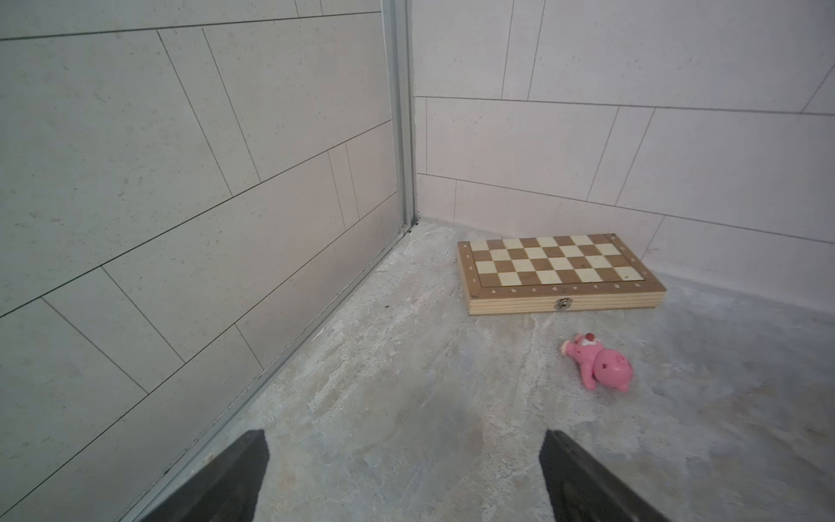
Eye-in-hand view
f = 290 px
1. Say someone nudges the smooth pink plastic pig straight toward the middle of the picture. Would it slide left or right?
Left.
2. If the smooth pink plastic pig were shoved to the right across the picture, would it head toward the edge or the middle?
The edge.
